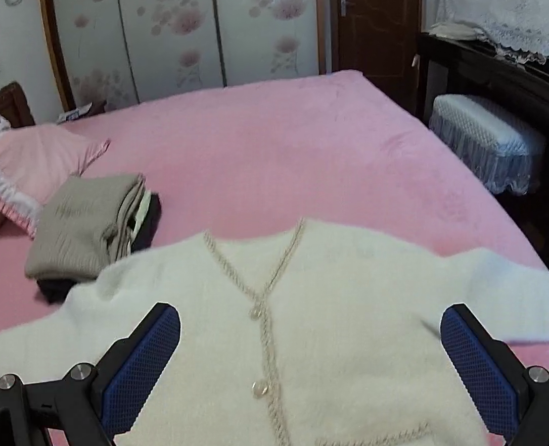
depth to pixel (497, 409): 5.7 centimeters
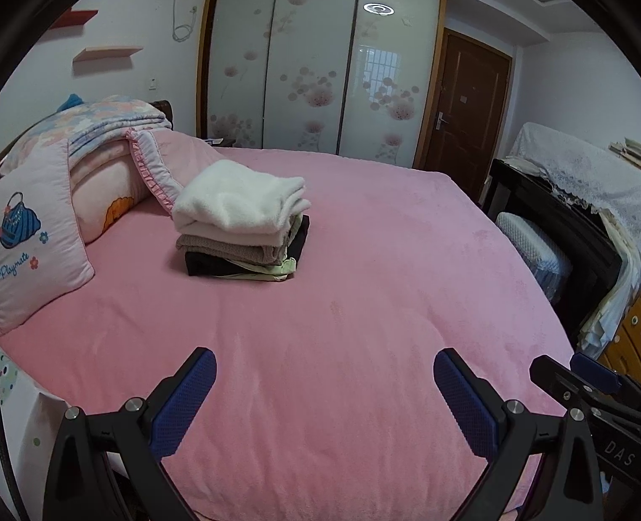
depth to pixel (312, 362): 38.7 centimeters
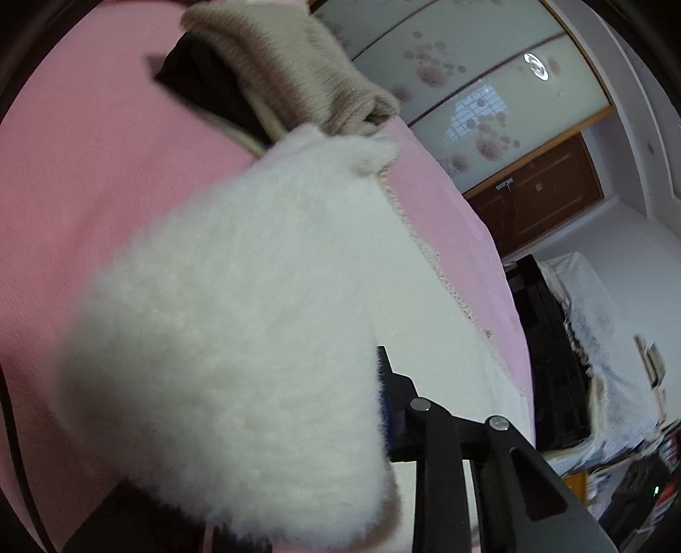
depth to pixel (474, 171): 166.2 centimeters
